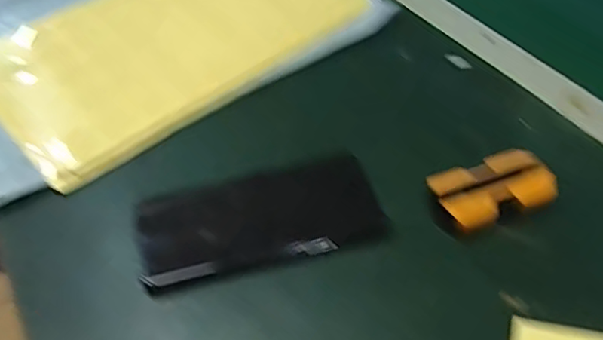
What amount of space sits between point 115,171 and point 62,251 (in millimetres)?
73

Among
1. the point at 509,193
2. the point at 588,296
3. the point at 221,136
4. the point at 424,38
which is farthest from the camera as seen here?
the point at 424,38

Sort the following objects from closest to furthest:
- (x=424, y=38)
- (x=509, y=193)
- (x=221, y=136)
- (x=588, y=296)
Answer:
(x=588, y=296) → (x=509, y=193) → (x=221, y=136) → (x=424, y=38)

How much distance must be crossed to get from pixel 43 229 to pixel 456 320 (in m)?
0.272

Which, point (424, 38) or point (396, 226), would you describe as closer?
point (396, 226)

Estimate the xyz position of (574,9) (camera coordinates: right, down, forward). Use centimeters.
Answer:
(40.5, -23.8, 84.2)

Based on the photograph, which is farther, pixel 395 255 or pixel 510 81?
pixel 510 81

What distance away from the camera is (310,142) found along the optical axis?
40.6 cm

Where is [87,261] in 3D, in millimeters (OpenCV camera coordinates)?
(-135, 57, 363)

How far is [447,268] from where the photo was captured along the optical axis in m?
0.339

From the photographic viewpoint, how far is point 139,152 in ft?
1.422

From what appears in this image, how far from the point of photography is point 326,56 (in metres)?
0.490

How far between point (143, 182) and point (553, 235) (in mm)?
276

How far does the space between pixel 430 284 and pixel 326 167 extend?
10.6 cm

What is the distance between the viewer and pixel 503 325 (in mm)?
314

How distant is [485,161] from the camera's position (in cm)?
38.0

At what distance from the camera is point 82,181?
0.411 metres

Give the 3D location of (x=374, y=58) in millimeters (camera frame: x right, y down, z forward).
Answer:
(62, -95, 488)

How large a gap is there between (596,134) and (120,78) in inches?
14.58

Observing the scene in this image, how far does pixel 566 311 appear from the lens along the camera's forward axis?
1.036 feet

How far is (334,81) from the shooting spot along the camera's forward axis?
45.9 centimetres

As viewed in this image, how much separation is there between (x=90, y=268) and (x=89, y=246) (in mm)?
17

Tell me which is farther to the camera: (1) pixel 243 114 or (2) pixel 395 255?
(1) pixel 243 114
